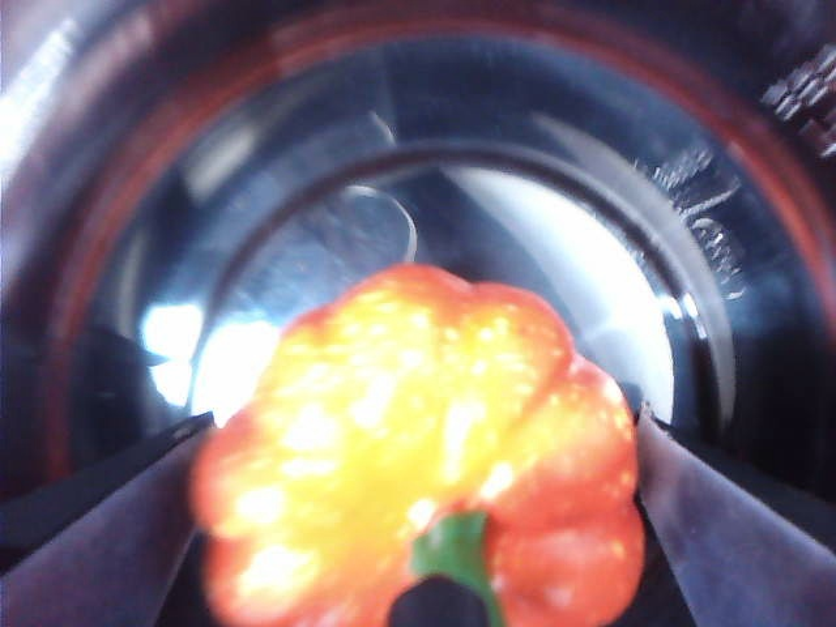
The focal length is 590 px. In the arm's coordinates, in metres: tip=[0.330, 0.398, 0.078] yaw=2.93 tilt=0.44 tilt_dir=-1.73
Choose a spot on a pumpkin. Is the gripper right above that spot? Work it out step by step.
Pumpkin: pixel (418, 446)
Spot straight below the gripper: (427, 425)
Offset right in the image ≈ -0.001 m
Offset up in the image ≈ 0.003 m
Image right, in the arm's axes = (cos(yaw), sin(yaw)) = (cos(2.93), sin(2.93)) = (-0.978, 0.210)
Image up, in the arm's axes = (-sin(yaw), cos(yaw)) = (-0.210, -0.978)
Move = offset right · image right + offset up · image up = -0.001 · (-0.978, 0.210) + 0.003 · (-0.210, -0.978) = (0.000, -0.003) m
Goal = tip + move = (0.330, 0.398) + (0.000, -0.003) = (0.330, 0.395) m
Distance to move = √(0.000² + (-0.003)²) = 0.003 m
Lined up (within 0.02 m)? 0.003 < 0.02, so yes
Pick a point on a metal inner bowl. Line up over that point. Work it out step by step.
Metal inner bowl: pixel (393, 196)
Spot straight below the gripper: (427, 425)
Offset right in the image ≈ -0.010 m
Offset up in the image ≈ 0.057 m
Image right, in the arm's axes = (cos(yaw), sin(yaw)) = (cos(2.93), sin(2.93)) = (-0.978, 0.210)
Image up, in the arm's axes = (-sin(yaw), cos(yaw)) = (-0.210, -0.978)
Move = offset right · image right + offset up · image up = -0.010 · (-0.978, 0.210) + 0.057 · (-0.210, -0.978) = (-0.002, -0.058) m
Goal = tip + move = (0.330, 0.398) + (-0.002, -0.058) = (0.328, 0.340) m
Distance to move = √((-0.002)² + (-0.058)²) = 0.058 m
Lined up to begin with (within 0.02 m)? 0.058 ≥ 0.02, so no
